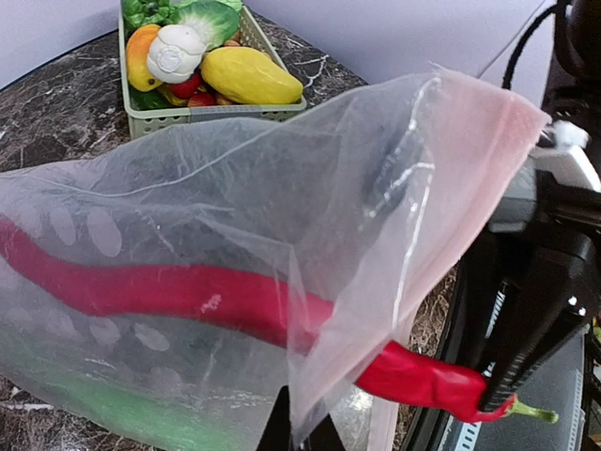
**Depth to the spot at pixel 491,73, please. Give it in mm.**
around 530 mm

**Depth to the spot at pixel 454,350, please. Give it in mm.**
around 379 mm

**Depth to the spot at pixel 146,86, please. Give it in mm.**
around 314 mm

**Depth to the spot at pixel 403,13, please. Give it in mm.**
around 541 mm

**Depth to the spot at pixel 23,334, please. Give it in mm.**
around 191 mm

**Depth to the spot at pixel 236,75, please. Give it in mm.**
around 318 mm

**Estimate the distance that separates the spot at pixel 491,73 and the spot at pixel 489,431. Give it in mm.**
around 654 mm

